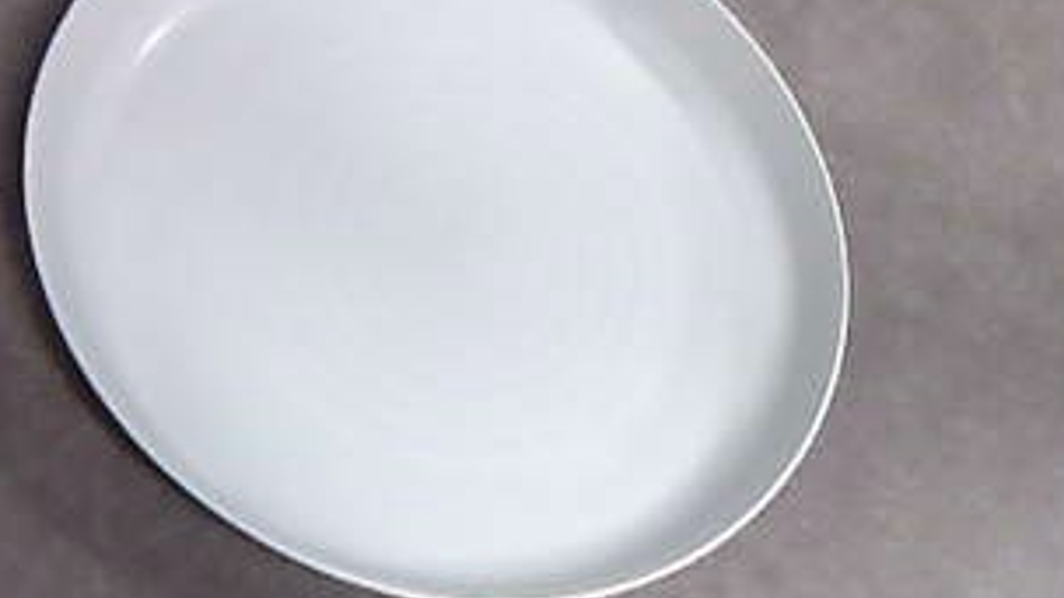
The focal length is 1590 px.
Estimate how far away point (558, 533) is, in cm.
35.9
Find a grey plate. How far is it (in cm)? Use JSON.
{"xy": [439, 225], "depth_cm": 37.3}
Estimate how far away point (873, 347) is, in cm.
41.6
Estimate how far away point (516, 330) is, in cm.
37.2
